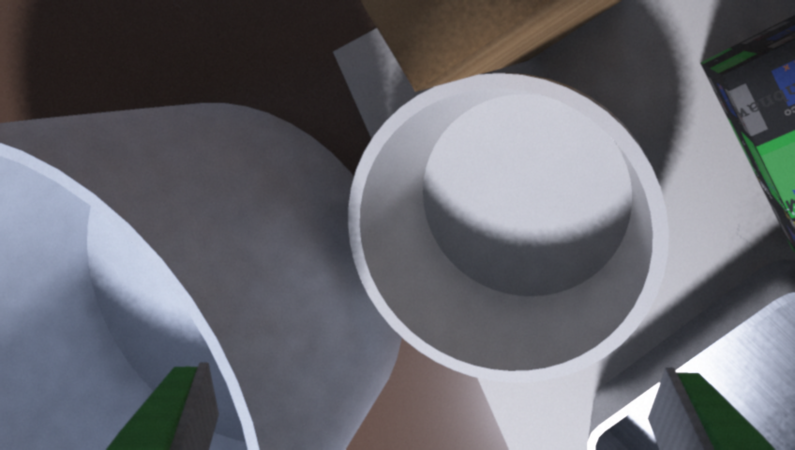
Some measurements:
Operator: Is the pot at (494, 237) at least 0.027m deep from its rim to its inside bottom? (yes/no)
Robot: yes
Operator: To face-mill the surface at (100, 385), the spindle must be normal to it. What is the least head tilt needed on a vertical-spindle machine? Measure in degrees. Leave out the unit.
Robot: 88
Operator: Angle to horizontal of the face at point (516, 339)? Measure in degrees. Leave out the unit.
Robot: 84
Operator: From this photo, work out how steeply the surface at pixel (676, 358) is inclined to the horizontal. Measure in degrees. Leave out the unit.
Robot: 90
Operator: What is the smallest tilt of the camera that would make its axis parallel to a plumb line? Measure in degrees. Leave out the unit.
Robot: 26
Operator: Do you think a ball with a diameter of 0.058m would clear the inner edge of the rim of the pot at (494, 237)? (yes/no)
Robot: yes
